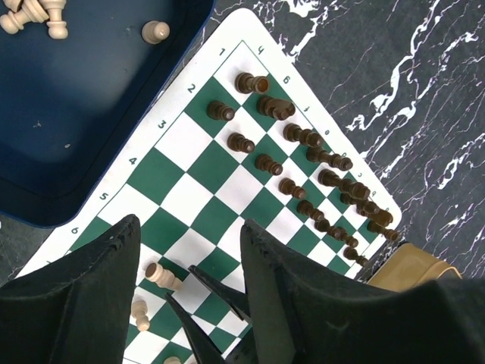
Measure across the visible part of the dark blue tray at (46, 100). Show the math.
Real size ~ 12.9 cm
Opposite edges: (46, 26), (46, 226)
Size in the image = 226 - 26 = 200 px
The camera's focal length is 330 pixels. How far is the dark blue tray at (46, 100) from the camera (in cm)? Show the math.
Depth = focal length * real size / size in the image = 330 * 12.9 / 200 = 21.3 cm
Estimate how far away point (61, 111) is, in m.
0.232
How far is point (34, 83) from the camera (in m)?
0.221
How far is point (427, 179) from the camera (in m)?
0.404
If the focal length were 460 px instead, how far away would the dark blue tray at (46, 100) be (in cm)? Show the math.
Depth = focal length * real size / size in the image = 460 * 12.9 / 200 = 29.7 cm
